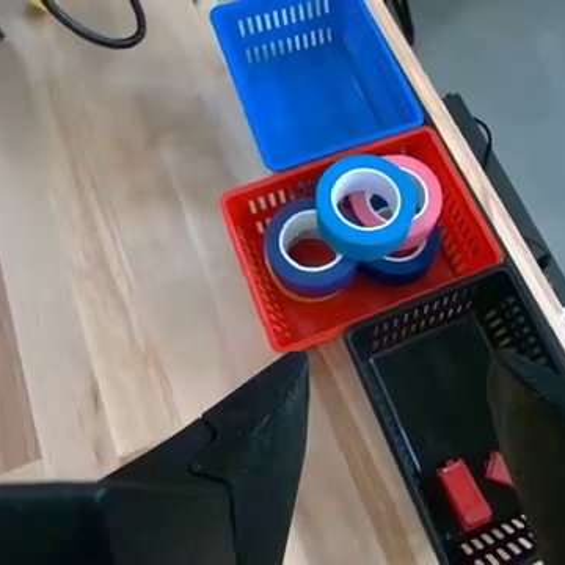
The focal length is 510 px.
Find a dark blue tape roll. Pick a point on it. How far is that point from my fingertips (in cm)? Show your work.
Where the fingertips would meet: at (406, 368), depth ~ 10.9 cm
Dark blue tape roll: at (396, 272), depth ~ 34.6 cm
Ahead = object depth - fingertip depth = 34.6 - 10.9 = 23.7 cm
Right of the fingertips ~ 1.6 cm
Down from the fingertips ~ -2.5 cm
Total distance = sqrt(ahead**2 + right**2 + down**2) = sqrt(23.7**2 + 1.6**2 + (-2.5)**2) = 23.9 cm
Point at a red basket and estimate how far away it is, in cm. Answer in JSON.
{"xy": [479, 251], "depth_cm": 33.2}
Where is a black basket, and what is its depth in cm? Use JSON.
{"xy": [419, 347], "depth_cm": 34.8}
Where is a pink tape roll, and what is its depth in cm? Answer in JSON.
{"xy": [427, 182], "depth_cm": 33.8}
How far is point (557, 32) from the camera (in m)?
1.59
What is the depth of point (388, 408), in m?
0.33
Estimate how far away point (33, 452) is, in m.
0.32
